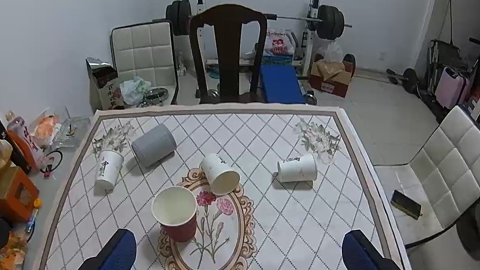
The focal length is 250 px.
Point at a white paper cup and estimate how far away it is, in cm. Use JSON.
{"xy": [220, 174], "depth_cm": 56.1}
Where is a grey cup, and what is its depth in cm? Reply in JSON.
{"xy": [153, 144], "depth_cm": 62.5}
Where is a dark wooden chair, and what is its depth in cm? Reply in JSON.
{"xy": [228, 47], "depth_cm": 127.0}
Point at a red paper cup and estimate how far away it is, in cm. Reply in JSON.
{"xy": [175, 213], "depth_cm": 47.5}
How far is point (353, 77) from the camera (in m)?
2.525
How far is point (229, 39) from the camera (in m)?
1.244
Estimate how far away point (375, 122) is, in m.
1.970
